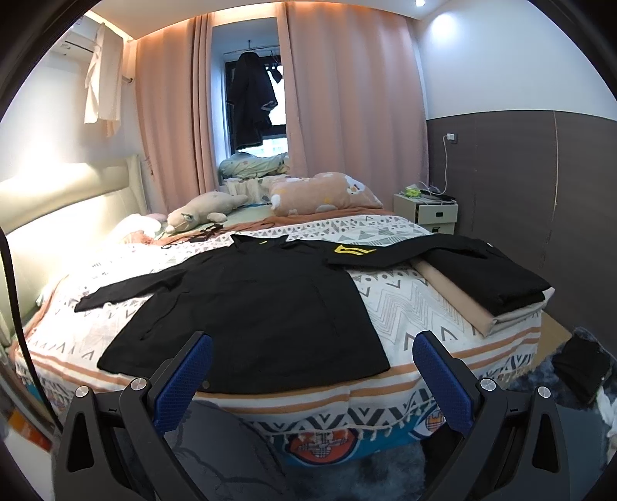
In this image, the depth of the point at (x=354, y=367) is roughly 13.5 inches.
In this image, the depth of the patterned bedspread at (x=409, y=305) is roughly 18.8 inches.
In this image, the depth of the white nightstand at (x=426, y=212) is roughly 61.8 inches.
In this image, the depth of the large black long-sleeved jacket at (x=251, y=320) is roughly 18.2 inches.
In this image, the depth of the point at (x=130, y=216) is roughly 53.8 inches.
